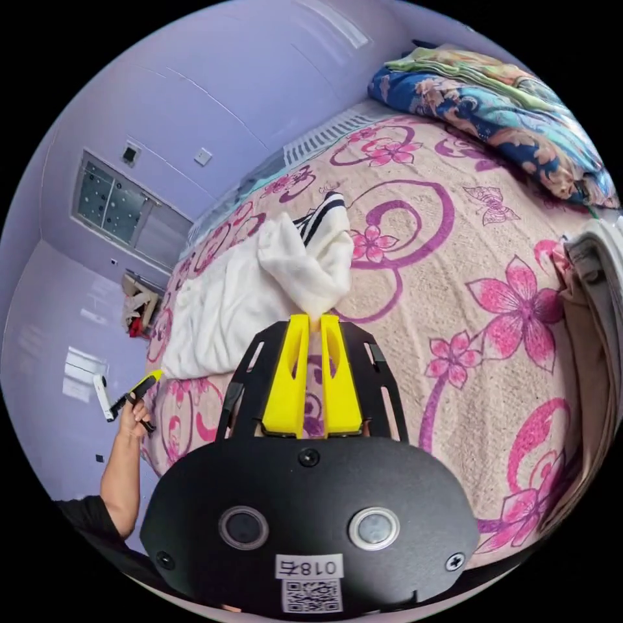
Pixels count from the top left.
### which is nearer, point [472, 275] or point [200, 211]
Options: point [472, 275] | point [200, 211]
point [472, 275]

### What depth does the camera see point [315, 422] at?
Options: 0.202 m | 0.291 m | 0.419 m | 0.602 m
0.202 m

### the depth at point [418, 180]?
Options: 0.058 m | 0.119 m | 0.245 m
0.245 m

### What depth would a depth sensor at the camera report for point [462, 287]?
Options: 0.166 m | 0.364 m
0.166 m

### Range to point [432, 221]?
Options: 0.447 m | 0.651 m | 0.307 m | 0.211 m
0.211 m

